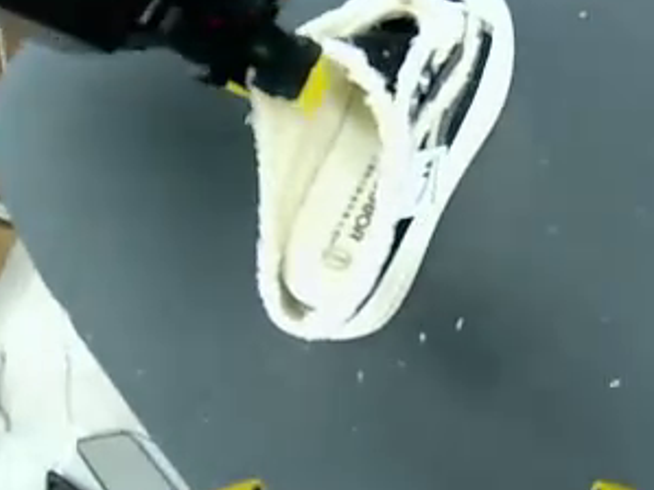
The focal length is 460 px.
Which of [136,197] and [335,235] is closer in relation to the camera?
[335,235]

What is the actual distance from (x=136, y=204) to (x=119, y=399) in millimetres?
1086

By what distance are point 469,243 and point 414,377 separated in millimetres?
84

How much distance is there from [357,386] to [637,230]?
0.194m

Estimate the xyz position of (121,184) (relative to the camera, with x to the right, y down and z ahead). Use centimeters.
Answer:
(-18.3, -5.7, 37.6)

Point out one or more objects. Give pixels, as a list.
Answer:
- shoe (370, 173)

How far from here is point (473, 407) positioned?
0.236 m

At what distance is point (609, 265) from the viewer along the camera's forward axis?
228 millimetres

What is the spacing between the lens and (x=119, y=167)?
1.255 feet

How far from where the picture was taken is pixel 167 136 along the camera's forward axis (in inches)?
14.48

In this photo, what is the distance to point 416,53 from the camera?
19.4 cm

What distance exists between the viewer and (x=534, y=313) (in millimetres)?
237

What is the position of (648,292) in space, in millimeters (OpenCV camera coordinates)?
(183, 22, 216)

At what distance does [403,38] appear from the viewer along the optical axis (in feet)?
0.729

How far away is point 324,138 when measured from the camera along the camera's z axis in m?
0.268

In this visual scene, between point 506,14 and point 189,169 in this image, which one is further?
point 189,169

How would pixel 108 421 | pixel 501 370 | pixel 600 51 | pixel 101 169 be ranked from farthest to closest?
pixel 108 421 → pixel 101 169 → pixel 600 51 → pixel 501 370

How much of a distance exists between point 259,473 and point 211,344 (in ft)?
0.303
